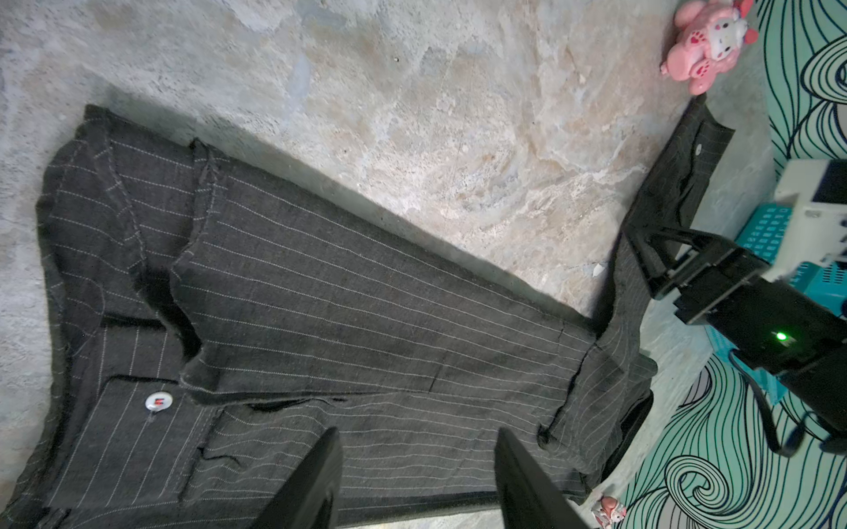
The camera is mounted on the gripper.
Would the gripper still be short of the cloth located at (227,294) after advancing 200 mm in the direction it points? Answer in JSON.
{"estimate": false}
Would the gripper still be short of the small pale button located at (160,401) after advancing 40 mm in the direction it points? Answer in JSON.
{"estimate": true}
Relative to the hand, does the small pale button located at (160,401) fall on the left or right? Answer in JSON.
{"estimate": "left"}
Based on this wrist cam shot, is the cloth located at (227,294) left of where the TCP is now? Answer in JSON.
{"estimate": true}
